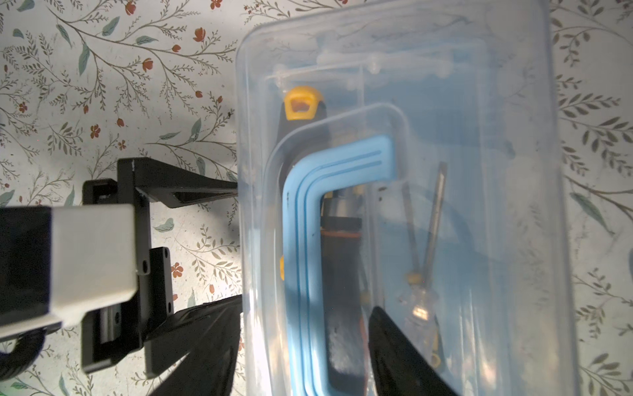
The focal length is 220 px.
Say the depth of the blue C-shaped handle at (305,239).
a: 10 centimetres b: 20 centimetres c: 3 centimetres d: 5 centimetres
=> a
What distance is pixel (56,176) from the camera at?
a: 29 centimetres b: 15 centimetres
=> a
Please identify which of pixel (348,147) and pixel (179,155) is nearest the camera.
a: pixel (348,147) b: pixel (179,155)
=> a
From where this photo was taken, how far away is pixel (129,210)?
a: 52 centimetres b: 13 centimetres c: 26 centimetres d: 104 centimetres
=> b
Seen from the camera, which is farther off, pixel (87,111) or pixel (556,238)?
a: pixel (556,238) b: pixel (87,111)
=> b
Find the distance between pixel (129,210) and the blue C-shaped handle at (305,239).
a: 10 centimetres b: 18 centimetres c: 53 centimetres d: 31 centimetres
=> a
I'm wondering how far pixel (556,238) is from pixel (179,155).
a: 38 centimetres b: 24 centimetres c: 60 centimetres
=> a
